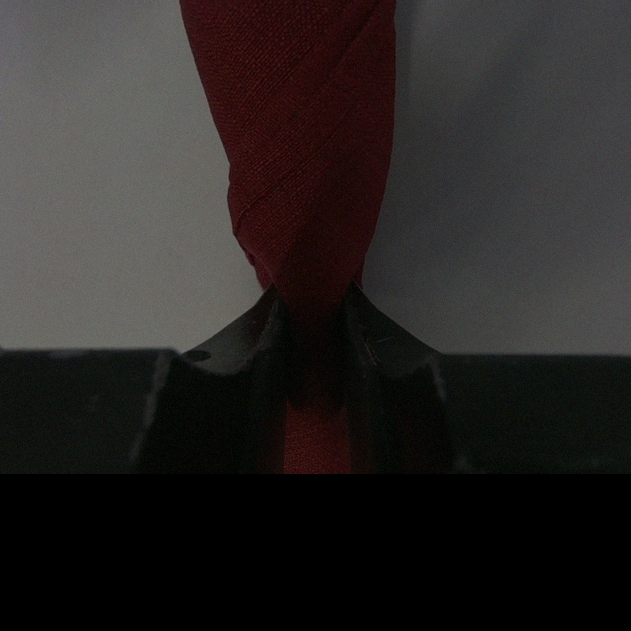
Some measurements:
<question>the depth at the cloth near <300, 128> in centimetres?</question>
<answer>about 10.9cm</answer>
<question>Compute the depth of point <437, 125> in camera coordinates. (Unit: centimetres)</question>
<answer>about 12.9cm</answer>
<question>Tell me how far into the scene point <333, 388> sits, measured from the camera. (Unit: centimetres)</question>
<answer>about 12.6cm</answer>
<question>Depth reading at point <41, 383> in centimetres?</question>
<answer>about 3.4cm</answer>
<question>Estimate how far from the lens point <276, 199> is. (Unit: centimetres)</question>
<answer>about 11.3cm</answer>
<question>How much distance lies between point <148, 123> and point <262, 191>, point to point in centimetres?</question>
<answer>about 9.0cm</answer>
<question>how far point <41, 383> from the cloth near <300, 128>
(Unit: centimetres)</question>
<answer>about 8.8cm</answer>
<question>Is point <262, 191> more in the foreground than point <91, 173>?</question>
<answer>yep</answer>
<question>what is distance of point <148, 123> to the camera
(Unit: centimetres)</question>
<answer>about 17.1cm</answer>
